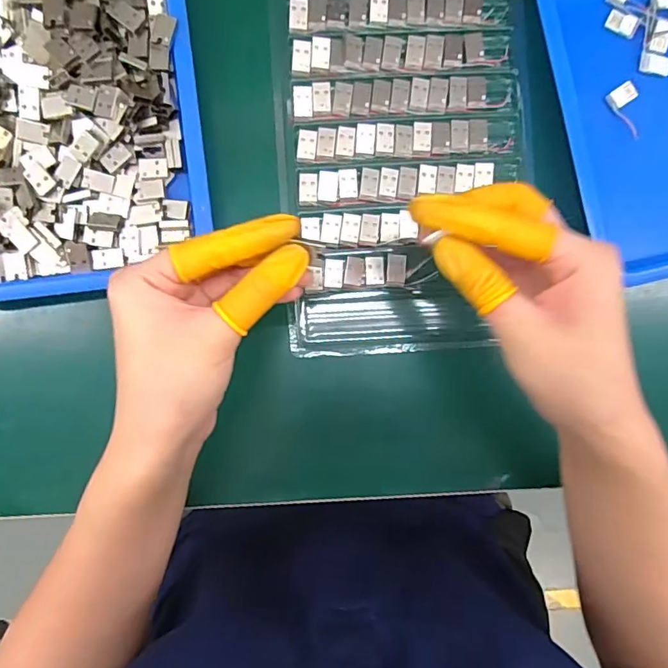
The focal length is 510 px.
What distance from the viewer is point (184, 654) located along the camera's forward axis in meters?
0.241

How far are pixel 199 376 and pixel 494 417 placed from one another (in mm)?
239

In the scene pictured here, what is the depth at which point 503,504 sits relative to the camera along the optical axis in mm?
538

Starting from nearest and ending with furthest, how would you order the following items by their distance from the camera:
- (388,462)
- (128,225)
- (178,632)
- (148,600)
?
(178,632), (148,600), (128,225), (388,462)

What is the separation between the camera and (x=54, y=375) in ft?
1.122

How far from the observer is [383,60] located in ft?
1.092

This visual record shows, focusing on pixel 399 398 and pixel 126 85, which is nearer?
pixel 126 85

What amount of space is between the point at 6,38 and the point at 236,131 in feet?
0.453

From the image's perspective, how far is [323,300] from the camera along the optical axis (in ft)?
1.085

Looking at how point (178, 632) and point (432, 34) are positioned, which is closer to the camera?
point (178, 632)

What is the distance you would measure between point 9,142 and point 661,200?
1.350ft

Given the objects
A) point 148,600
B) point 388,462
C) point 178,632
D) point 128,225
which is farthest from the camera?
point 388,462

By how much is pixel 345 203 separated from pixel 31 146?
0.632ft

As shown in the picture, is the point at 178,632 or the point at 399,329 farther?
the point at 399,329

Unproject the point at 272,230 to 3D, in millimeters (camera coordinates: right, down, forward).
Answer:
(-28, -48, 236)

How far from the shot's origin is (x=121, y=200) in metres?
0.321

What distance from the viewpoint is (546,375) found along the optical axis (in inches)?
9.08

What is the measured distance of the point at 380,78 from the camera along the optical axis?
0.332m

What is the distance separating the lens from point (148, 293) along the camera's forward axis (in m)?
0.229

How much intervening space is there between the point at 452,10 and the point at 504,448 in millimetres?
300

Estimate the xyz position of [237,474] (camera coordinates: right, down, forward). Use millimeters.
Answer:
(-69, 102, 366)

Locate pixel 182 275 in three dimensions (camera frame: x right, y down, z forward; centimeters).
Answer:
(-6.9, -2.7, 23.3)

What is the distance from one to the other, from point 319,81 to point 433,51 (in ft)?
0.253
